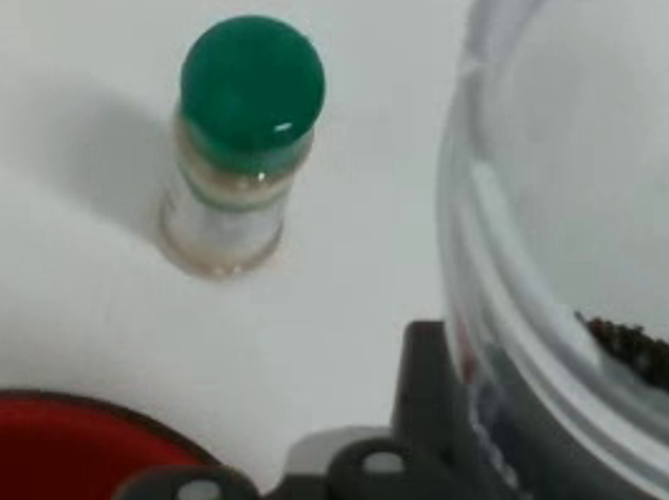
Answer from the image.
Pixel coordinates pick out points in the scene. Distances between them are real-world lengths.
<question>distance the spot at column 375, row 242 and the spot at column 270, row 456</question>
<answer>Approx. 78 mm.</answer>
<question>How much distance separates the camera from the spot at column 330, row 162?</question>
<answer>Approx. 495 mm.</answer>
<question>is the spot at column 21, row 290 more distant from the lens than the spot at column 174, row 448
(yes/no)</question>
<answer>Yes.</answer>
